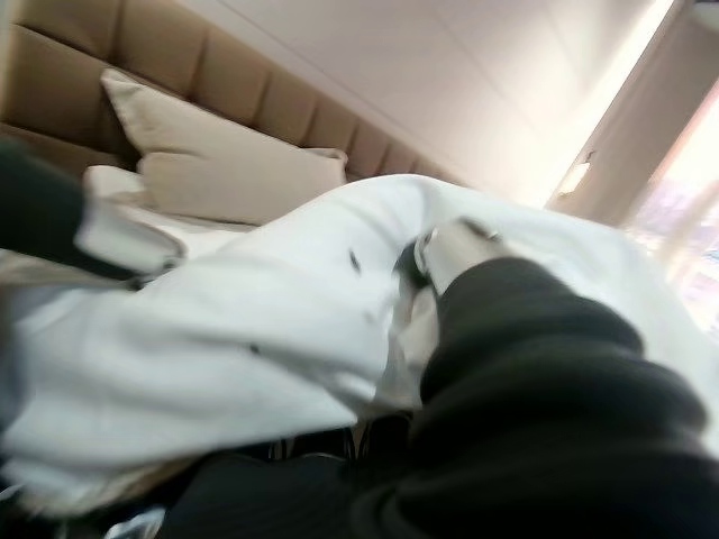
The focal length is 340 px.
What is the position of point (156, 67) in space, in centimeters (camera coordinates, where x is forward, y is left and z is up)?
(90.3, 52.4, 53.8)

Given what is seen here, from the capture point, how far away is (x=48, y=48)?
0.77 metres

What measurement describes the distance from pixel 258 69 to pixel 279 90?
0.08m

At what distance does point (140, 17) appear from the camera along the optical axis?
0.84m

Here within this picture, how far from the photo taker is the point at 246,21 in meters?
1.08

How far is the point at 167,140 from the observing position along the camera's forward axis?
846 mm

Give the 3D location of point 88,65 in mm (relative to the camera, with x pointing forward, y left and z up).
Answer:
(818, 640, 495)

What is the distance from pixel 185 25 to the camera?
90.1cm

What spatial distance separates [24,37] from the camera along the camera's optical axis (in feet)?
2.43

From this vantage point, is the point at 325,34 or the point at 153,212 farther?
the point at 325,34

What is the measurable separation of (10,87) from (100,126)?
175 mm

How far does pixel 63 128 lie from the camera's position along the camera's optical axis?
0.83 meters

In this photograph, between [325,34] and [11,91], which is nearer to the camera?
[11,91]

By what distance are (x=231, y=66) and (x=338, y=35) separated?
473 mm

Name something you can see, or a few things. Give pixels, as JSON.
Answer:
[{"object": "bunched duvet", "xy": [248, 327]}]

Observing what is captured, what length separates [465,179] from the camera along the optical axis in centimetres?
201.4

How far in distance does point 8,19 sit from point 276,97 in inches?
24.89
